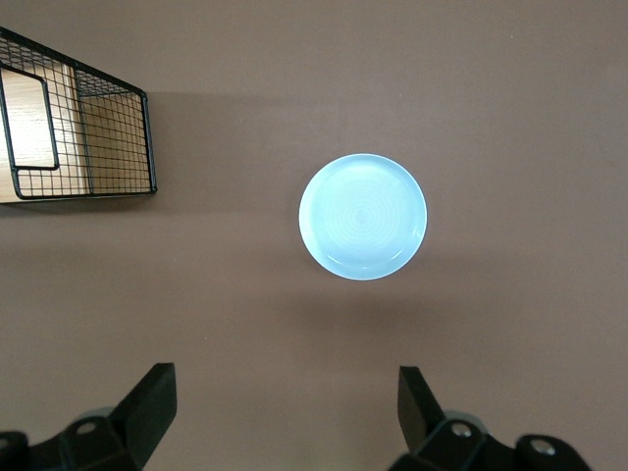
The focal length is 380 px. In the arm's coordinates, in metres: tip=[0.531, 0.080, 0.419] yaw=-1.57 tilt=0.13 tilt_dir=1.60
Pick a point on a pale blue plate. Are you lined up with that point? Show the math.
Pale blue plate: at (363, 211)
Going straight down, the gripper lands at: (341, 243)
Error right in the image: about 0.033 m
Error up in the image: about 0.048 m
Image right, in the arm's axes = (cos(yaw), sin(yaw)) = (cos(-1.57), sin(-1.57)) = (0.001, -1.000)
Image up, in the arm's axes = (-sin(yaw), cos(yaw)) = (1.000, 0.001)
Move = error right * image right + error up * image up = 0.033 * (0.001, -1.000) + 0.048 * (1.000, 0.001) = (0.048, -0.033) m
Goal = tip + move = (0.531, 0.080) + (0.048, -0.033) = (0.579, 0.047) m
Distance to move = sqrt(0.048^2 + (-0.033)^2) = 0.058 m
Lined up (within 0.02 m)? 0.058 >= 0.02, so no
